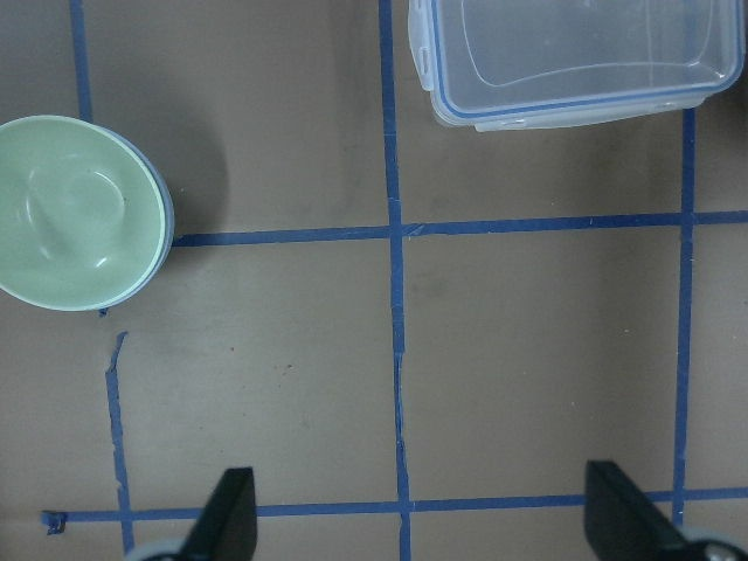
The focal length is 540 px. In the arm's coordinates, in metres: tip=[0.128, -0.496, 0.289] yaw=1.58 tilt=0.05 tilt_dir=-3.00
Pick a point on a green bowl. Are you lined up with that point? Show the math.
Green bowl: at (87, 210)
Spot straight below the gripper: (394, 329)
Offset right in the image: about -0.245 m
Offset up in the image: about 0.102 m
Image right, in the arm's axes = (cos(yaw), sin(yaw)) = (cos(1.58), sin(1.58)) = (-0.009, 1.000)
Image up, in the arm's axes = (-sin(yaw), cos(yaw)) = (-1.000, -0.009)
Move = offset right * image right + offset up * image up = -0.245 * (-0.009, 1.000) + 0.102 * (-1.000, -0.009) = (-0.100, -0.246) m
Target = tip + move = (0.128, -0.496) + (-0.100, -0.246) = (0.028, -0.742) m
Length of the move = sqrt((-0.100)^2 + (-0.246)^2) = 0.266 m
Lined up (within 0.02 m)? 0.266 >= 0.02, so no
